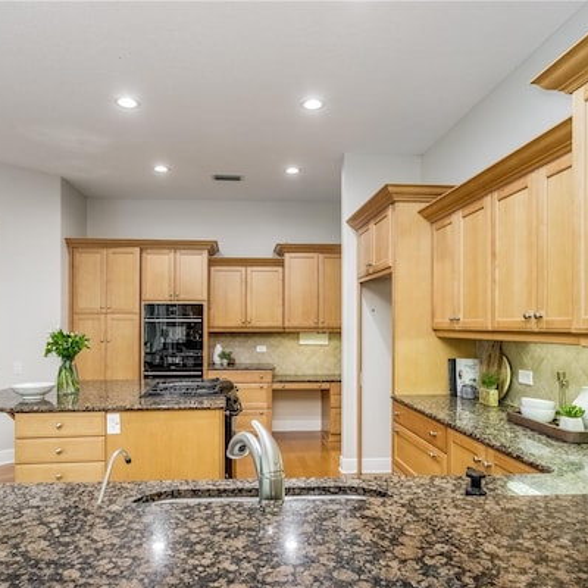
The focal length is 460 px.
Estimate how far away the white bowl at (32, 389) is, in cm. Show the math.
Edges: (10, 387), (54, 387)
Actual size ≈ 27.7 cm
Size in the image = 54 - 10 = 44 px
Depth = focal length * actual size / size in the image = 460 * 27.7 / 44 = 289.6 cm
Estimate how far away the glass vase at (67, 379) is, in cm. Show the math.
Edges: (68, 359), (67, 396)
Actual size ≈ 25.4 cm
Size in the image = sqrt((68 - 67)^2 + (396 - 359)^2) = 37 px
Depth = focal length * actual size / size in the image = 460 * 25.4 / 37 = 315.8 cm
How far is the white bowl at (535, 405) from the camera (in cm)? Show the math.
Edges: (519, 404), (555, 407)
Actual size ≈ 18.2 cm
Size in the image = sqrt((555 - 519)^2 + (407 - 404)^2) = 36 px
Depth = focal length * actual size / size in the image = 460 * 18.2 / 36 = 232.6 cm
